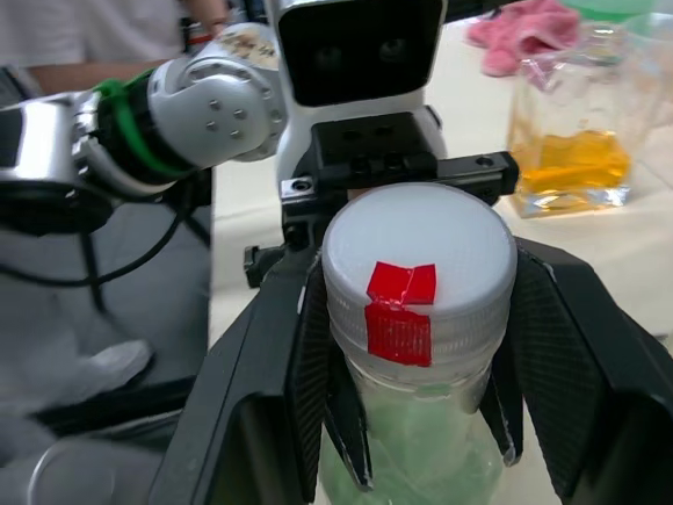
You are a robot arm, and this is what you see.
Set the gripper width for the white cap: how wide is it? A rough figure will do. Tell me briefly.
My estimate is 3 cm.

